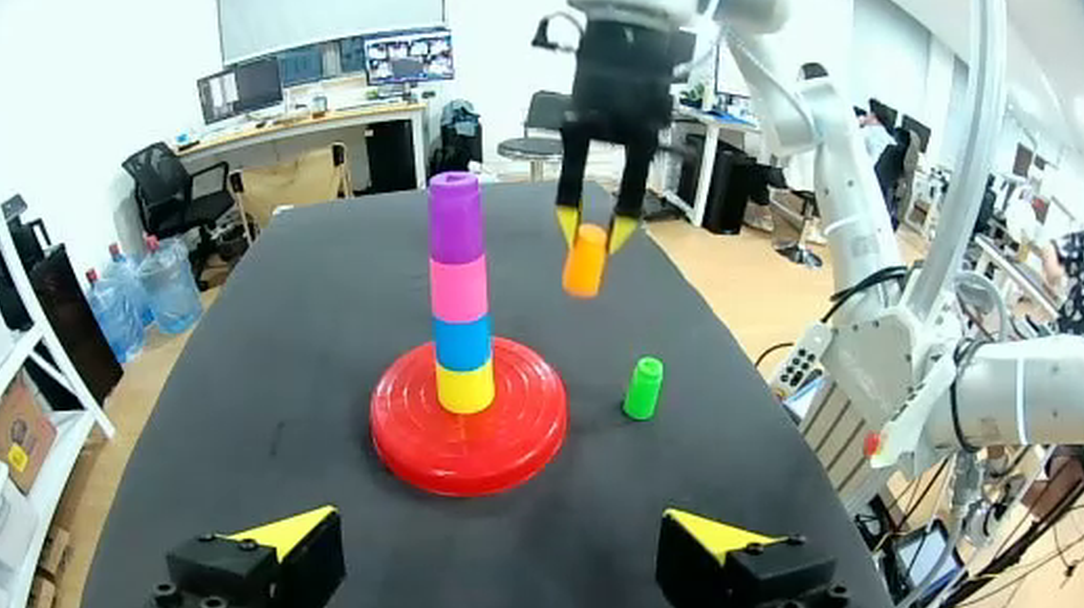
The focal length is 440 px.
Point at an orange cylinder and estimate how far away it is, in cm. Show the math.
Location: (588, 256)
Edges: (577, 294), (594, 225)
Size in the image = √((594 - 577)² + (294 - 225)²) = 71 px
Real size ≈ 6.2 cm
Distance = focal length · real size / size in the image = 440 · 6.2 / 71 = 38.4 cm
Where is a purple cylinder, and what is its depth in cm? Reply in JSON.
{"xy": [451, 193], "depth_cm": 25.5}
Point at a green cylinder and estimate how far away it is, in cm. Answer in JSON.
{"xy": [648, 376], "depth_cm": 35.3}
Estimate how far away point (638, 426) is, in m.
0.376
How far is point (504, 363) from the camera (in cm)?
40.7
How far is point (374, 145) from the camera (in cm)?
272.5
